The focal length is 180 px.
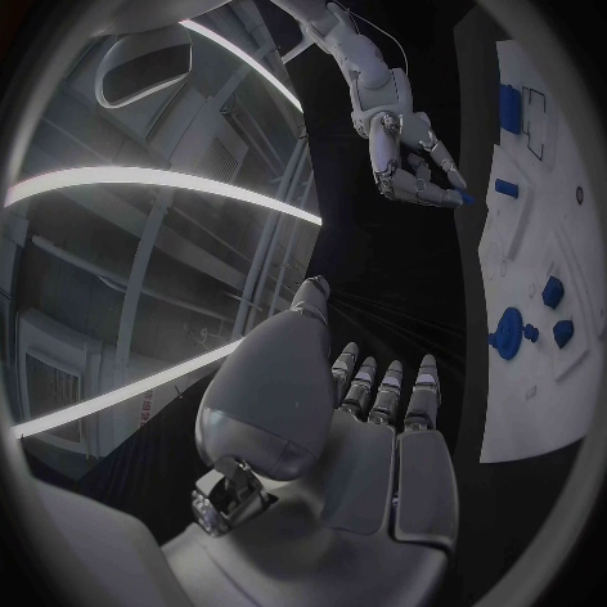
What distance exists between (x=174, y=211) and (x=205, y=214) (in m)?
0.45

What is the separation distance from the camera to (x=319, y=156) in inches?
54.98

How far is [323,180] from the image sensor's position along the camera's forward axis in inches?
61.14

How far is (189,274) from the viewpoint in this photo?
214.3 centimetres

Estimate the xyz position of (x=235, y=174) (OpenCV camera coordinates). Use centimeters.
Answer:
(-103.5, -159.0, 226.3)

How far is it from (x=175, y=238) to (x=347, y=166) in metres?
2.15

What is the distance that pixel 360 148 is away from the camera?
108.7 centimetres

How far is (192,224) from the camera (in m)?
1.99

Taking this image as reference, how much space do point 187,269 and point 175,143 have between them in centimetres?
139.7

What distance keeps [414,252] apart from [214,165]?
2603 millimetres

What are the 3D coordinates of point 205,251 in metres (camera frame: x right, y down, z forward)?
(-1.431, -0.608, 2.240)

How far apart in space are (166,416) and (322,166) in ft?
6.41

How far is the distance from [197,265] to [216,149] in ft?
4.53

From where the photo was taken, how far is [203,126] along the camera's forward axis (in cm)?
167.0

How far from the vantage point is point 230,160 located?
2.14m

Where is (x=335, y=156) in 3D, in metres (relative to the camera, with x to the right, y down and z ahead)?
(0.274, -1.027, 1.289)

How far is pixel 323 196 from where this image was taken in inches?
66.35

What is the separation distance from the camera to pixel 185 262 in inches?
80.52
